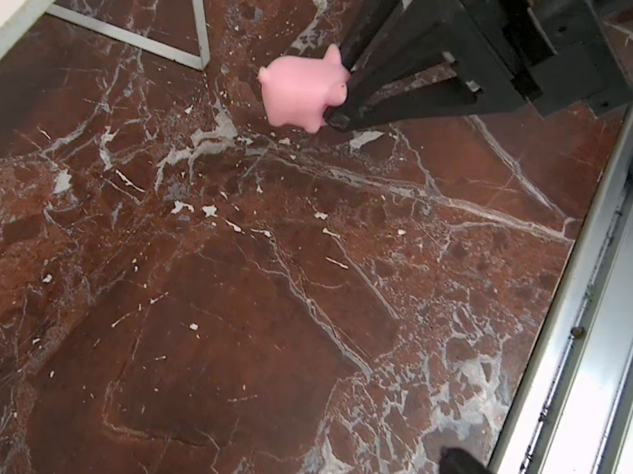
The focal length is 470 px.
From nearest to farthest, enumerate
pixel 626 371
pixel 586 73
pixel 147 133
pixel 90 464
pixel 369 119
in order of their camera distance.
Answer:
pixel 586 73, pixel 369 119, pixel 90 464, pixel 626 371, pixel 147 133

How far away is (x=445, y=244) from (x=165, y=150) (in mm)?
218

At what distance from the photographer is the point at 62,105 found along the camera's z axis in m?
0.371

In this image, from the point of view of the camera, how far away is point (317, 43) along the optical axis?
0.421m

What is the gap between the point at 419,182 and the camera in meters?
0.367

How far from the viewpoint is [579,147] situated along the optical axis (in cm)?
39.2

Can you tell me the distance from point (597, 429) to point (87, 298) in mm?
315

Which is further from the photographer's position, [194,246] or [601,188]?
[601,188]

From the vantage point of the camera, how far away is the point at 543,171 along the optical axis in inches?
15.00

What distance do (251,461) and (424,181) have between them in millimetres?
217

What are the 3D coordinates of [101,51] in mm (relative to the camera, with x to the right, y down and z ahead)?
(-202, -165, 400)

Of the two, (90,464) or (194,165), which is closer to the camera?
(90,464)

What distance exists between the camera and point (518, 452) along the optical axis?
0.981 feet

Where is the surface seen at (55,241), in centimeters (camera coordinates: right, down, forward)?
(-19.6, 0.4, 31.9)

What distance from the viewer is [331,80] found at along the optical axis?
0.220 meters

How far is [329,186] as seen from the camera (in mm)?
360

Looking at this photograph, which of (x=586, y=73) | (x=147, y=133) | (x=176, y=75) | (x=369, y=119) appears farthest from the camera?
(x=176, y=75)

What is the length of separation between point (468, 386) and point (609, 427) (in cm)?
7.2

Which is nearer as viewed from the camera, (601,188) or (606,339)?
(606,339)

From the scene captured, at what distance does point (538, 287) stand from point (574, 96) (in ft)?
0.576

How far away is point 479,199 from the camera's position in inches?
14.40

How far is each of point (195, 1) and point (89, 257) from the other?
199 mm

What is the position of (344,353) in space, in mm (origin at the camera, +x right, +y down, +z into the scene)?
(14, 68, 310)
